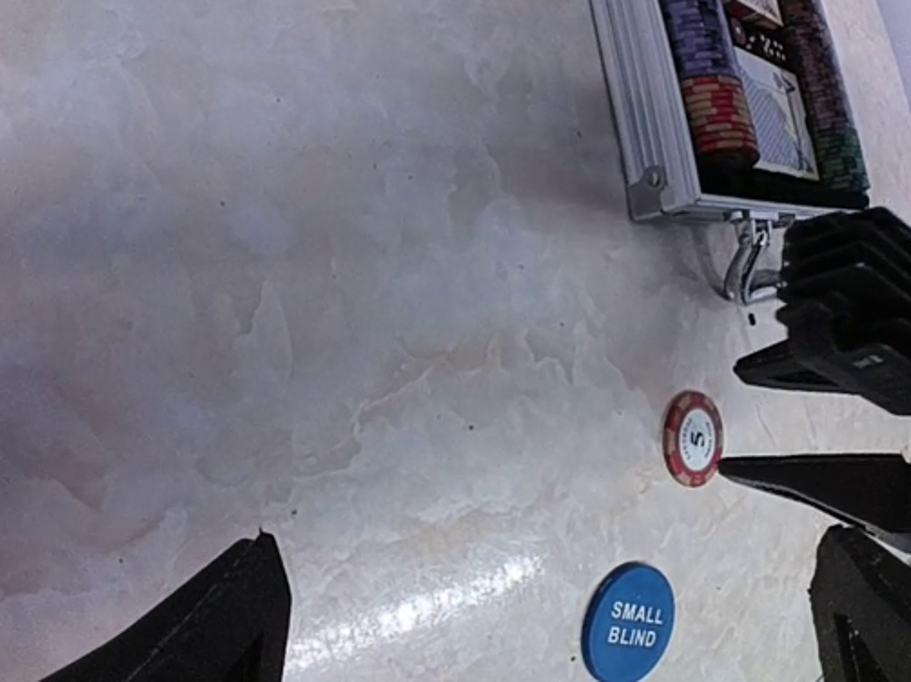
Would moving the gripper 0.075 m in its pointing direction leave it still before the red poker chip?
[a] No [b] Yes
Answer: [b]
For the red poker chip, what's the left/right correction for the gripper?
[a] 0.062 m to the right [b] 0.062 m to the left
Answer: [a]
